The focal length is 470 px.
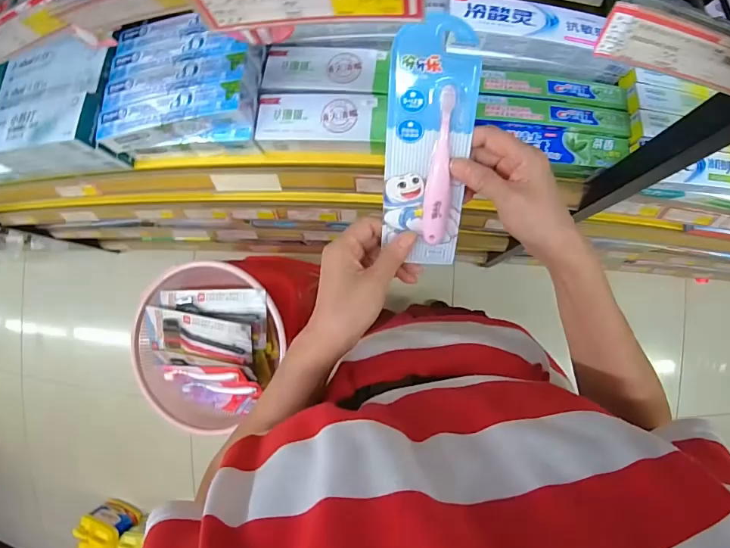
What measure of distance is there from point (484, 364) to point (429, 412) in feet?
0.418

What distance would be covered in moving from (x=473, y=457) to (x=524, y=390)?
8.3 centimetres

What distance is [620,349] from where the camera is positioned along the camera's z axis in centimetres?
33.2

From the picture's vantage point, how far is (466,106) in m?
0.321

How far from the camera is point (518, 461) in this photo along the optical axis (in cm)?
23.2

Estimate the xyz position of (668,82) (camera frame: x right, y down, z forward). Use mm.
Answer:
(353, -236, 434)

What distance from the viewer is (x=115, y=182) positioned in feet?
1.956

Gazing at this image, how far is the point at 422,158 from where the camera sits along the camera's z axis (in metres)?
0.352

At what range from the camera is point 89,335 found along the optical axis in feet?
5.045

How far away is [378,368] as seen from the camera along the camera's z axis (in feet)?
1.334

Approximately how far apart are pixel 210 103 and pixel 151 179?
0.644 feet

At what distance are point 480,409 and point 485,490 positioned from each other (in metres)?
0.077

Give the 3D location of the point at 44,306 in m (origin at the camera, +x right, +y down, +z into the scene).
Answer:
(-1.269, 0.104, 1.512)

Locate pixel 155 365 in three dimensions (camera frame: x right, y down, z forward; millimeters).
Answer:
(-411, 172, 832)

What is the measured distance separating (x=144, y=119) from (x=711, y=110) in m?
0.552

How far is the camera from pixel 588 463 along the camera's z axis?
222 millimetres

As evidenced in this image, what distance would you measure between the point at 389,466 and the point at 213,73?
43.6 cm

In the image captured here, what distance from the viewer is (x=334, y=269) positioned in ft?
1.252
